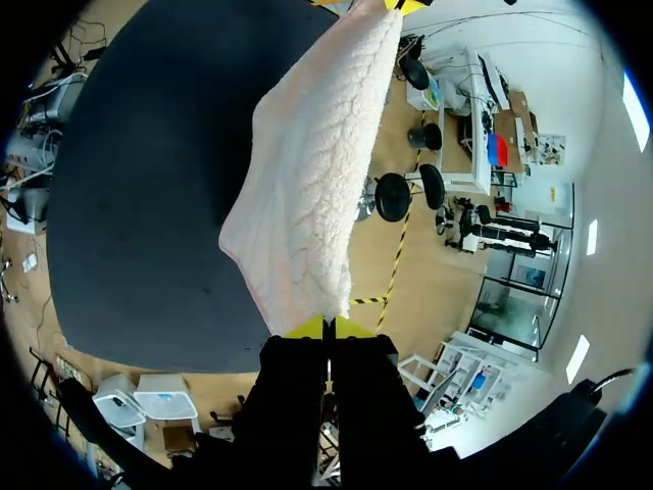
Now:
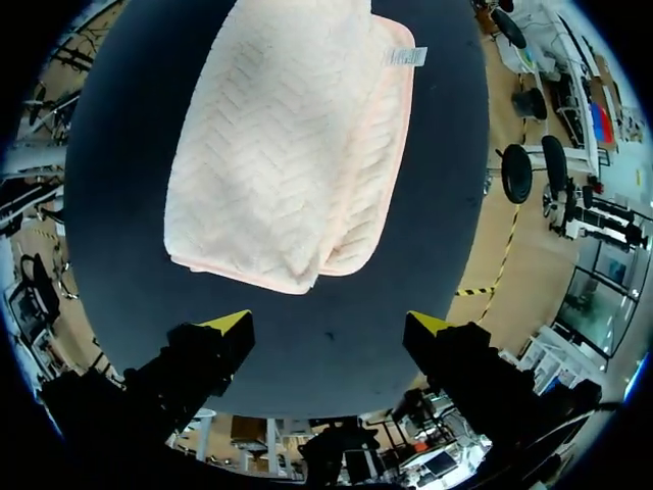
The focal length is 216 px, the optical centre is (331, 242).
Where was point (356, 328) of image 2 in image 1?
[223, 290]
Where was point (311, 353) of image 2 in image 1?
[199, 306]
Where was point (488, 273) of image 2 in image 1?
[377, 284]
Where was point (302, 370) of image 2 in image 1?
[195, 320]
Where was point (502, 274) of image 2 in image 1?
[393, 285]
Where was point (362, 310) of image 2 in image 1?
[225, 278]
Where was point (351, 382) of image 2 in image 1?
[228, 335]
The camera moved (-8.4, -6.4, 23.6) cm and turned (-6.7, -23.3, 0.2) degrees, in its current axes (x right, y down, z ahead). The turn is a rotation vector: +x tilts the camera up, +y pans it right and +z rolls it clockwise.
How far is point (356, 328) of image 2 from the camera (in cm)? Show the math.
In image 1: (223, 290)
Lens distortion: too large to triangulate
Estimated depth ≈ 27.5 cm
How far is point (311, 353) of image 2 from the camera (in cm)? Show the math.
In image 1: (199, 306)
Lens distortion: too large to triangulate
Estimated depth ≈ 27.5 cm
